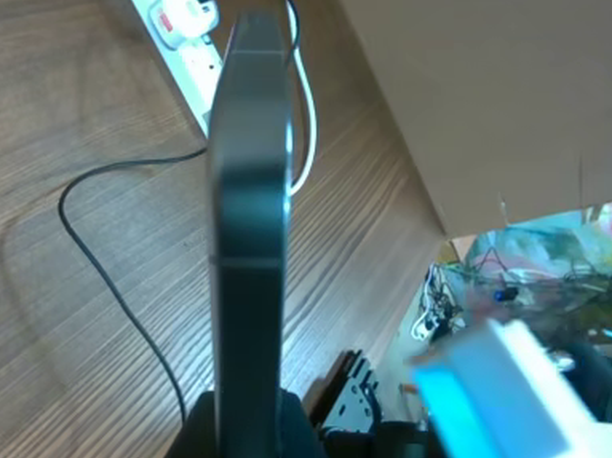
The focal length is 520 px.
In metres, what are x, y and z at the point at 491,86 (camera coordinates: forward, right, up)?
(0.815, 0.276, 0.214)

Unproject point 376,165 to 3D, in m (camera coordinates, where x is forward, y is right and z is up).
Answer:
(0.828, 0.107, 0.100)

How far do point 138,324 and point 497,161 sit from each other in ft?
2.127

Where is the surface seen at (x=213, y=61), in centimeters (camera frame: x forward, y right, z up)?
(55.4, -10.1, 18.1)

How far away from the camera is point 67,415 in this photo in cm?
37.8

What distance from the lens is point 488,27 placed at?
77.8 centimetres

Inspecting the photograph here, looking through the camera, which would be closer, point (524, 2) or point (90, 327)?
point (90, 327)

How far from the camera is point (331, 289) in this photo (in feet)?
2.198

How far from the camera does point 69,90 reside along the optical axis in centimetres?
43.8

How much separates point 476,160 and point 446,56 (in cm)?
17.5

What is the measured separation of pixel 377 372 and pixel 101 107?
1.620ft

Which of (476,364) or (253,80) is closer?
(253,80)

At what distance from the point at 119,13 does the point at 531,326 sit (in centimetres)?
241.4

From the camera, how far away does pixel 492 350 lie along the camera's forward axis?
12.3cm

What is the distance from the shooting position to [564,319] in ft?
7.818

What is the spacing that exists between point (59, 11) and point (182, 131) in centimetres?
15.8

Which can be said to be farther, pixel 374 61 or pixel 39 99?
pixel 374 61

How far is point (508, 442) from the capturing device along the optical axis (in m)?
0.109

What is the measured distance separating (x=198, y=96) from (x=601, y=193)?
62.4cm

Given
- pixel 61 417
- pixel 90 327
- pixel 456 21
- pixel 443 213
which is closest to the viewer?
pixel 61 417

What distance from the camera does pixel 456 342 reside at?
12.9 centimetres

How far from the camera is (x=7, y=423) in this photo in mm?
344

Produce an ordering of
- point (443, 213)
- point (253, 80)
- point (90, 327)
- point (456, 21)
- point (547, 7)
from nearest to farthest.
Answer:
point (253, 80), point (90, 327), point (547, 7), point (456, 21), point (443, 213)
